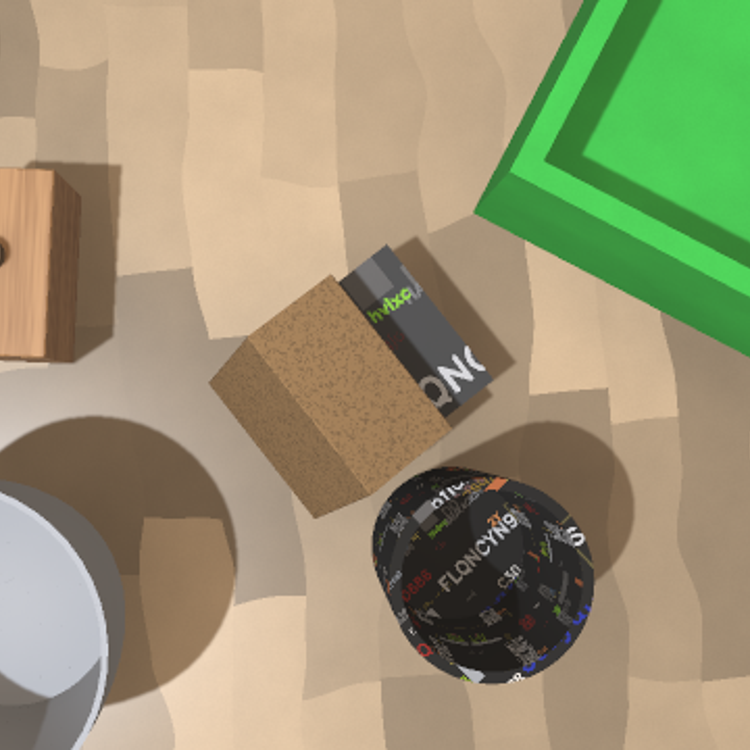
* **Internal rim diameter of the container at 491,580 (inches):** 2.1
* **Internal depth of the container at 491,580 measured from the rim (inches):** 3.8
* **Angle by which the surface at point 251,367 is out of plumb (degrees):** 17
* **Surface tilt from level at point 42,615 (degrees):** 0
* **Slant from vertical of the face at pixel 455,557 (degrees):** 90
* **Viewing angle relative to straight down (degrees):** 4
